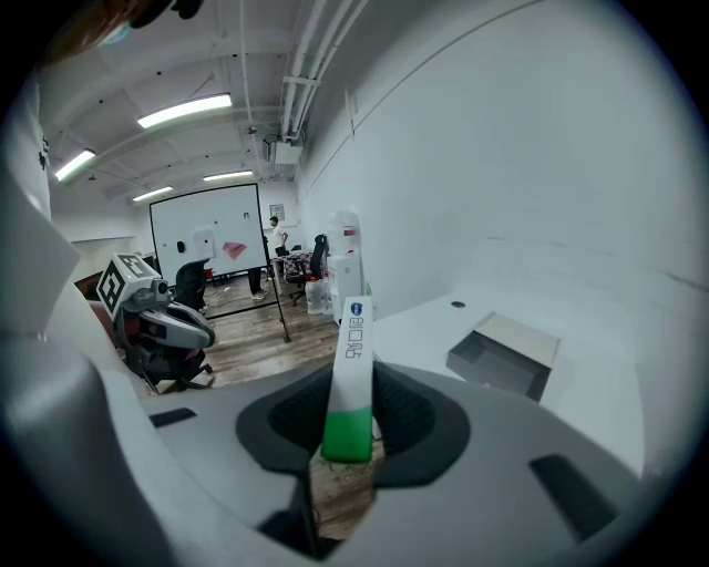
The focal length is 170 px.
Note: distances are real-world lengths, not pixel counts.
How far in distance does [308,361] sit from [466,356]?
132.2 cm

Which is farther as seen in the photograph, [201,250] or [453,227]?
[201,250]

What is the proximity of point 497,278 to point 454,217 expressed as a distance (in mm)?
345

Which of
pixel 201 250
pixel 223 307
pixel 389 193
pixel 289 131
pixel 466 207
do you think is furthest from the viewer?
pixel 223 307

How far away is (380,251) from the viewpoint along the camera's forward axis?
1.34 meters

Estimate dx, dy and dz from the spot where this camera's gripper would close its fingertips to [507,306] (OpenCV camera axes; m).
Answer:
(0.641, 0.049, 0.436)

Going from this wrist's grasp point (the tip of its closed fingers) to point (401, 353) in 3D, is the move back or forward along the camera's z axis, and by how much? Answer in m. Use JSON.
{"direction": "forward", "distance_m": 0.330}

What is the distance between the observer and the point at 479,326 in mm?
395

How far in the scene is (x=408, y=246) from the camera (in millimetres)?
1047

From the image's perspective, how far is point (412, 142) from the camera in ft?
2.60

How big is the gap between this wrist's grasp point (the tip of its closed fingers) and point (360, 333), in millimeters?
21

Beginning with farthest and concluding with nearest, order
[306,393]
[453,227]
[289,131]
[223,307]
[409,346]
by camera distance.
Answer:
1. [223,307]
2. [289,131]
3. [453,227]
4. [409,346]
5. [306,393]

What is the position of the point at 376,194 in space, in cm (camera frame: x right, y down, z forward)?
(17.4, -69.0, 123.1)

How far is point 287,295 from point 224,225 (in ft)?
5.90

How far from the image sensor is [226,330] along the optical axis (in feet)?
6.12

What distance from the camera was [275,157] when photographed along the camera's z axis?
103.18 inches

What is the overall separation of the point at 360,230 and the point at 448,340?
4.322 ft

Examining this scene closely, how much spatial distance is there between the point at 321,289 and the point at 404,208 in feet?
4.91

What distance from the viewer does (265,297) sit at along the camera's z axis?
2.87 metres

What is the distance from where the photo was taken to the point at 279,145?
2.23 metres

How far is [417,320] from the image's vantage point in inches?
23.51

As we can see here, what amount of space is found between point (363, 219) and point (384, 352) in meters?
1.28

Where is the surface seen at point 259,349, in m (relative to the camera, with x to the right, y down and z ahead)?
(-0.975, 0.704, 1.527)

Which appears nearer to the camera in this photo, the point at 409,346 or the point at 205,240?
the point at 409,346

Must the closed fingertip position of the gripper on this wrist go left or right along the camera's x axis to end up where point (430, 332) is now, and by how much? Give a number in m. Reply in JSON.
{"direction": "right", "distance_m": 0.258}

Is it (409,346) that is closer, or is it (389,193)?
(409,346)

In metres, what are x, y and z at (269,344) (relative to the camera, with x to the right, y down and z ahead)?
(-0.896, 0.676, 1.606)
